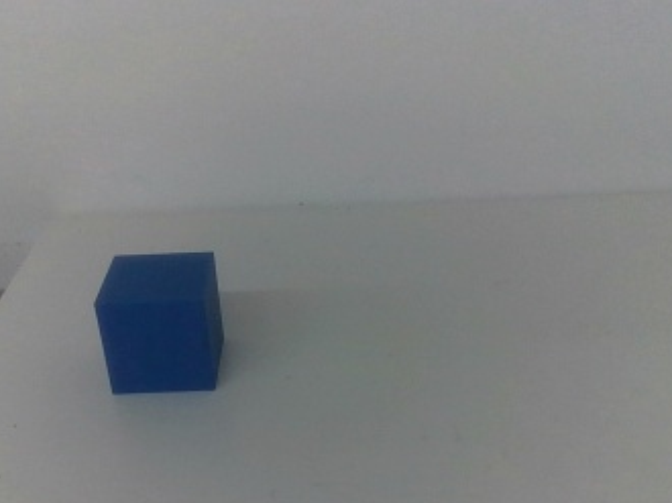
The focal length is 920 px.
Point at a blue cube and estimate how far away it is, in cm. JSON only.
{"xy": [159, 322], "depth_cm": 41.1}
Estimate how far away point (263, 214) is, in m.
0.610
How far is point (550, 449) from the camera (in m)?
0.387
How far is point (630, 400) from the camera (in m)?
0.414
